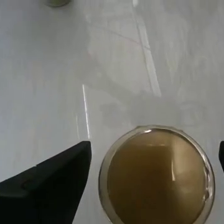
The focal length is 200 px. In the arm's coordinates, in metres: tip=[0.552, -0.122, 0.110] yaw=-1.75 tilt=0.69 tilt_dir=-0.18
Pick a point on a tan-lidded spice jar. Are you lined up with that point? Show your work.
Tan-lidded spice jar: at (155, 181)
Spot straight below the gripper: (156, 149)
Gap right in the picture ≈ -0.001 m
Gap up in the picture ≈ -0.016 m
Picture right, in the arm's axes = (cos(yaw), sin(yaw)) = (cos(-1.75), sin(-1.75)) = (-0.178, -0.984)
Picture up, in the arm's axes = (-sin(yaw), cos(yaw)) = (0.984, -0.178)
Move = gap right · picture right + gap up · picture up = -0.001 · (-0.178, -0.984) + (-0.016) · (0.984, -0.178) = (-0.016, 0.004) m
Target = tip + move = (0.552, -0.122) + (-0.016, 0.004) = (0.536, -0.118) m
Distance to move = √((-0.016)² + 0.004²) = 0.016 m
Lined up (within 0.02 m)? 0.016 < 0.02, so yes
